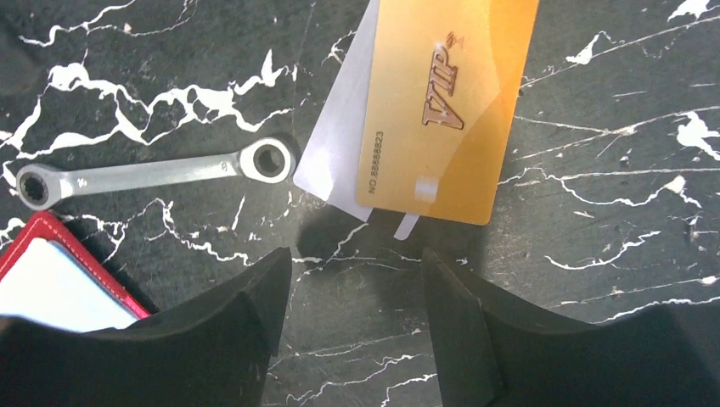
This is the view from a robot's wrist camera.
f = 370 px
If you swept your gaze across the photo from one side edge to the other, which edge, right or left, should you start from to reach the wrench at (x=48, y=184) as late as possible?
right

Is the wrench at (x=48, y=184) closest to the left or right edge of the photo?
left

